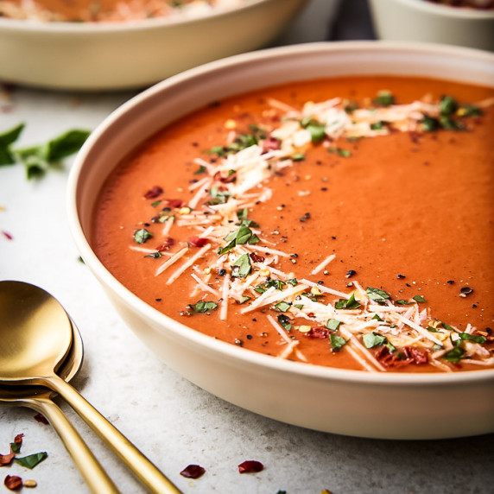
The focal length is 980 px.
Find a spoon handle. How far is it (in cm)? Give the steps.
Pixel: (74, 446)
Opposite edges: (37, 397), (110, 493)
Span in pixels = √((110 - 37)² + (493 - 397)²) = 121 px
Physical span ≈ 4.7 cm
Depth = focal length · physical span / span in pixels = 980 · 4.7 / 121 = 38.1 cm
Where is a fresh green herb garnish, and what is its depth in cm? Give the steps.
Pixel: (31, 459)
Opposite edges: (15, 462), (47, 455)
Span in pixels = √((47 - 15)² + (462 - 455)²) = 33 px
Physical span ≈ 1.3 cm
Depth = focal length · physical span / span in pixels = 980 · 1.3 / 33 = 38.6 cm
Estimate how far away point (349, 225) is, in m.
0.470
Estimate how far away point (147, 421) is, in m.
0.420
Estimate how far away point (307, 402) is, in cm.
36.8
